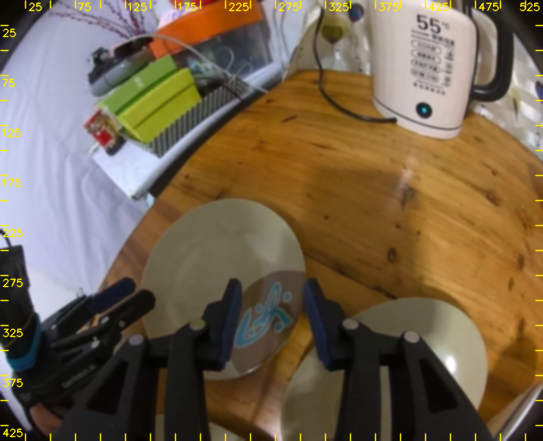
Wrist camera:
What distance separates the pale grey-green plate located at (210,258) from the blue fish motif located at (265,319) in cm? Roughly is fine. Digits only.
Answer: 7
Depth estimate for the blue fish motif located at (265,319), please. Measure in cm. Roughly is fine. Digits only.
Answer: 13
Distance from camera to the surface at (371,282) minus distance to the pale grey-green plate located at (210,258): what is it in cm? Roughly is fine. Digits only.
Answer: -4
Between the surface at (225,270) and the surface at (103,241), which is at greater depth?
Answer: surface at (103,241)
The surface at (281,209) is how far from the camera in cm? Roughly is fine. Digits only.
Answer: 19
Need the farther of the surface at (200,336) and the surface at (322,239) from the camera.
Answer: surface at (322,239)
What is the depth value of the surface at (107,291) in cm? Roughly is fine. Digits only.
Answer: 15
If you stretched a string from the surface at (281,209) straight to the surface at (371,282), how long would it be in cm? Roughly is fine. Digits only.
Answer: 10
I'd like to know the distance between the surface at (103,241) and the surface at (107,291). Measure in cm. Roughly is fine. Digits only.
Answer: 102
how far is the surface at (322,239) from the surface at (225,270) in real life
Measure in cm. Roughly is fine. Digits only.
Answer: 8
